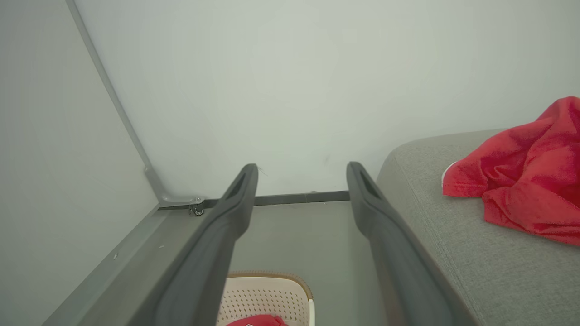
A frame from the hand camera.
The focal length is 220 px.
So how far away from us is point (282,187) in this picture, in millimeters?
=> 916 millimeters
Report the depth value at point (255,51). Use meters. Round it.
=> 0.67 meters
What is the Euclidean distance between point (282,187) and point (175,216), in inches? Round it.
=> 21 inches
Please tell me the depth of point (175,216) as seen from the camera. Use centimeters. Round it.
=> 102 centimeters
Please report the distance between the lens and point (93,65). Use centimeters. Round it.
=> 77 centimeters
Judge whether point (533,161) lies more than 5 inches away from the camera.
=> Yep
